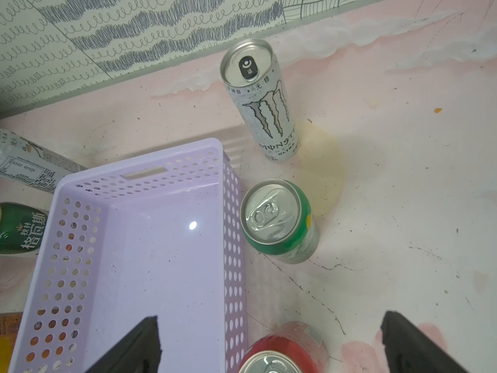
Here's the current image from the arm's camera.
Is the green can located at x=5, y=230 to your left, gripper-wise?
Yep
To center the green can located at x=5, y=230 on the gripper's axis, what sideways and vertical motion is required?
Left 33.5 centimetres, then down 8.8 centimetres
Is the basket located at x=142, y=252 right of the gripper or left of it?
Left
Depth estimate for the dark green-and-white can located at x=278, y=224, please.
Around 20.1 centimetres
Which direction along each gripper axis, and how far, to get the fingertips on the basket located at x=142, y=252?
Left 19.2 centimetres, then down 15.0 centimetres, then forward 21.9 centimetres
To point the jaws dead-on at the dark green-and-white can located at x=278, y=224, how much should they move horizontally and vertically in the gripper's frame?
Right 0.6 centimetres, then down 2.5 centimetres
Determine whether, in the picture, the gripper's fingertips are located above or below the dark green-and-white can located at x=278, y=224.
Below
